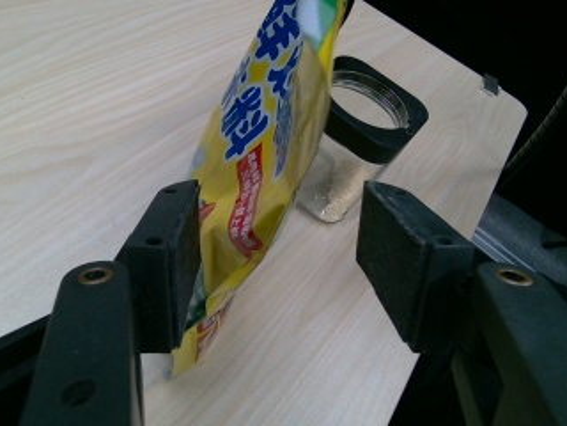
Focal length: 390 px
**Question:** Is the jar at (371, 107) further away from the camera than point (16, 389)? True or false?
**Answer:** True.

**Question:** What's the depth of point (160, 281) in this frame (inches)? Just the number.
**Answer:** 2.9

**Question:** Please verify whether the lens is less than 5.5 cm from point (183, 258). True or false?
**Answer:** False.

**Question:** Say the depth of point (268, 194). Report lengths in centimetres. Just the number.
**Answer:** 9.9

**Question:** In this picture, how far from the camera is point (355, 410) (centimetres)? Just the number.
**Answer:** 20.9

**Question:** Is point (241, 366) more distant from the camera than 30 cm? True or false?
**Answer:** False.

